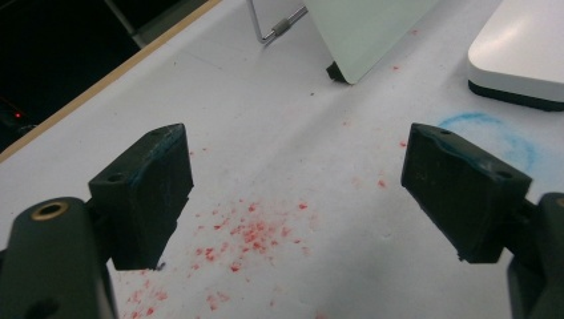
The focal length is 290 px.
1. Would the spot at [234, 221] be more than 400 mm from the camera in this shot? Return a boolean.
False
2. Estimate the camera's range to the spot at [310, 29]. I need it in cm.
28 cm.
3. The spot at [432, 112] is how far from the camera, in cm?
18 cm.
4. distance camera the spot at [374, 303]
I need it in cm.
12 cm.
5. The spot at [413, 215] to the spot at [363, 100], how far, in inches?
4 in.
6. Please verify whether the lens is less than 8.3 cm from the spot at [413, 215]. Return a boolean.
False
